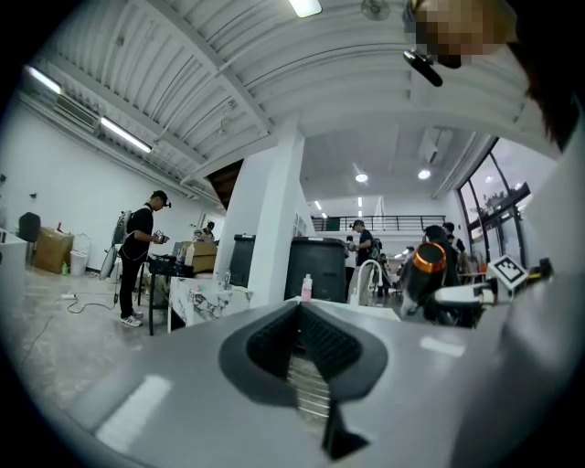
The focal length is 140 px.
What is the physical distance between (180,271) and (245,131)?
217.5cm

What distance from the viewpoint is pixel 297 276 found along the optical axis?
1.222 m

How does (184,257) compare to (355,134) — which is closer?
(184,257)

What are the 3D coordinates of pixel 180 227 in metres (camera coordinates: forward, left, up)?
(3.280, 3.276, 0.170)

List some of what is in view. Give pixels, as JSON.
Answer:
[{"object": "person", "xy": [137, 257]}]

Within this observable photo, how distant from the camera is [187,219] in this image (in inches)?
137.18

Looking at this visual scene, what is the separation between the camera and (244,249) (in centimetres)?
150.2

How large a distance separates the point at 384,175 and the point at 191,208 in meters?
7.850

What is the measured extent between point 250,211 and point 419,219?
7114mm

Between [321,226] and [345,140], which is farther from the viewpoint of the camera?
[321,226]

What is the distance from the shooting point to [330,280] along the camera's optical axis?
1132 mm

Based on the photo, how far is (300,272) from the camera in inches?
48.15

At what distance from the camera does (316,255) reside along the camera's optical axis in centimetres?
122.2

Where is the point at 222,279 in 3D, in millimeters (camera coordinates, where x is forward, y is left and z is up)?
(1565, 908, -582)

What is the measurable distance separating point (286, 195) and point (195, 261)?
5.027 ft

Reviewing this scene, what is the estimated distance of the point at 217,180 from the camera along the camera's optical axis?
2.818 metres

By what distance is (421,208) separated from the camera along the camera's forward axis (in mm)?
5110

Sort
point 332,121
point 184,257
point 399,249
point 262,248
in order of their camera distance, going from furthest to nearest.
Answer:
point 399,249
point 184,257
point 332,121
point 262,248
